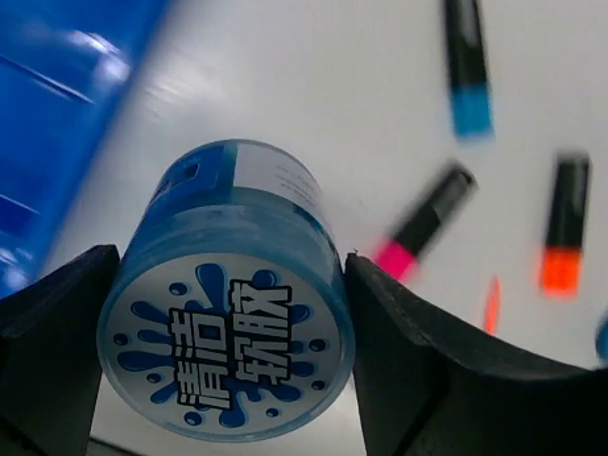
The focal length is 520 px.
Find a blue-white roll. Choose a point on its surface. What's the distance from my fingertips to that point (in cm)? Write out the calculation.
Where the fingertips would meet: pixel (229, 263), depth ≈ 14.9 cm
Blue-white roll: pixel (226, 331), depth ≈ 12.1 cm
Ahead = object depth − fingertip depth = 12.1 − 14.9 = -2.8 cm
Right of the fingertips ≈ 0.0 cm
Down from the fingertips ≈ 1.3 cm
Total distance = √(ahead² + right² + down²) = √((-2.8)² + 0.0² + 1.3²) = 3.1 cm
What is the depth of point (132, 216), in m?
0.353
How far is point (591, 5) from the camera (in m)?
0.369
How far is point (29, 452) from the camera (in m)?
0.090
